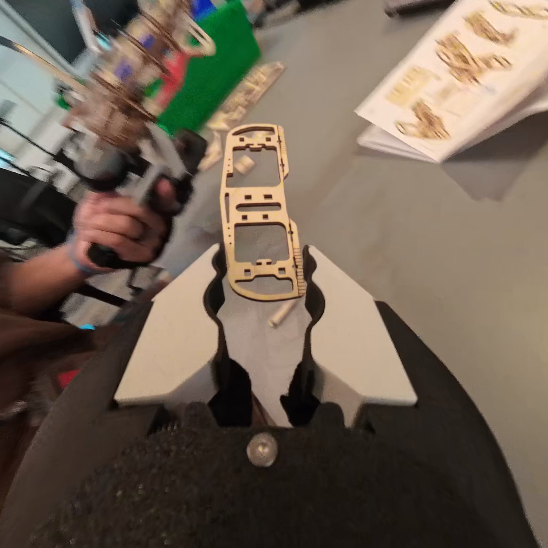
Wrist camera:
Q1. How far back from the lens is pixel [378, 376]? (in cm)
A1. 6.8 centimeters.

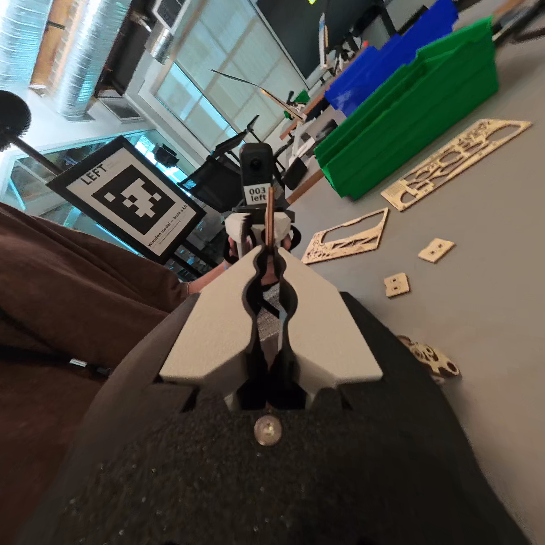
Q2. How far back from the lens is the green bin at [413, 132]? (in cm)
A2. 40.0 centimeters.

